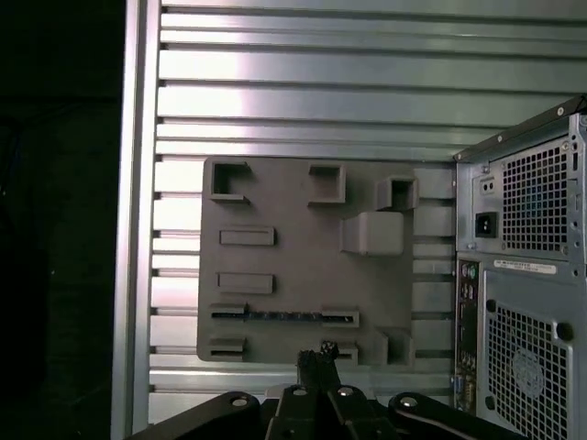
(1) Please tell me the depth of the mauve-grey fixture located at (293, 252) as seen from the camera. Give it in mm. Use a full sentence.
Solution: The distance from the camera to the mauve-grey fixture located at (293, 252) is 369 millimeters.
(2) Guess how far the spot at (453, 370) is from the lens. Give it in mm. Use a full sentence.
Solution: Looking through the camera, the spot at (453, 370) is about 376 millimeters away.
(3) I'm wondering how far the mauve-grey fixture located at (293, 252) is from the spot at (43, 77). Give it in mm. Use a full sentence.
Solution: From the spot at (43, 77) to the mauve-grey fixture located at (293, 252) it is 1260 millimeters.
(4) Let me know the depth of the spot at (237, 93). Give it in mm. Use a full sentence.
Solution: The spot at (237, 93) is at a depth of 381 millimeters.
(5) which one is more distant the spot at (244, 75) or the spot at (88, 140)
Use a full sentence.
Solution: In terms of distance to the camera, between the spot at (244, 75) and the spot at (88, 140) the larger belongs to the spot at (88, 140).
